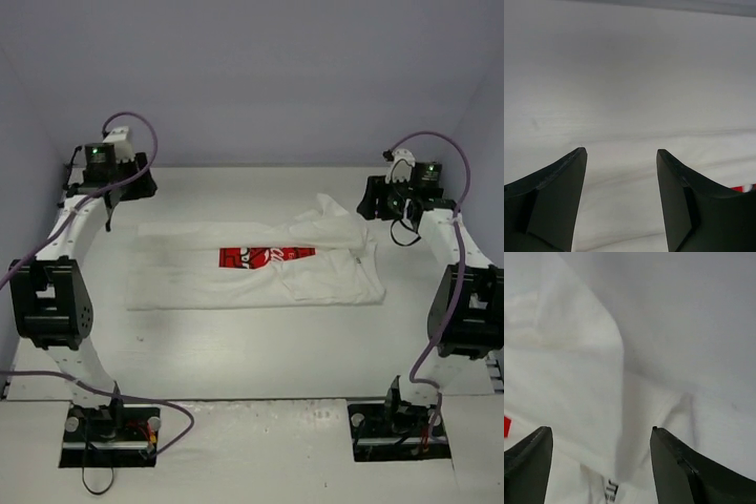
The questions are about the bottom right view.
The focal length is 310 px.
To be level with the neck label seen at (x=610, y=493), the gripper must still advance 0.030m.
